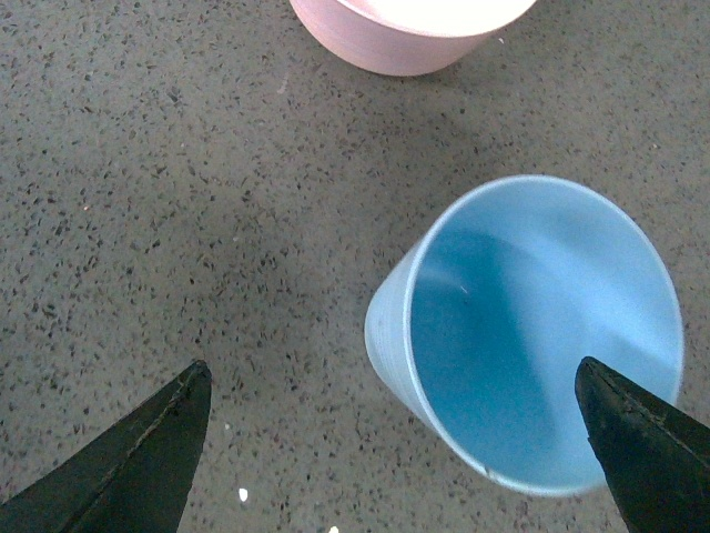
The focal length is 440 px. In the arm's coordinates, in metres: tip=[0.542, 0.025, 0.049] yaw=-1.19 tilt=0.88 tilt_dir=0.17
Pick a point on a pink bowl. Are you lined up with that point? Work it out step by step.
Pink bowl: at (391, 41)
Going straight down, the gripper lands at: (389, 371)
Error right in the image ≈ 0.008 m
Error up in the image ≈ 0.119 m
Image right, in the arm's axes = (cos(yaw), sin(yaw)) = (cos(-1.19), sin(-1.19)) = (0.372, -0.928)
Image up, in the arm's axes = (-sin(yaw), cos(yaw)) = (0.928, 0.372)
Move = error right × image right + error up × image up = 0.008 × (0.372, -0.928) + 0.119 × (0.928, 0.372) = (0.113, 0.037) m
Goal = tip + move = (0.542, 0.025) + (0.113, 0.037) = (0.655, 0.062) m
Length of the move = √(0.113² + 0.037²) = 0.119 m
Lined up (within 0.02 m)? 0.119 ≥ 0.02, so no
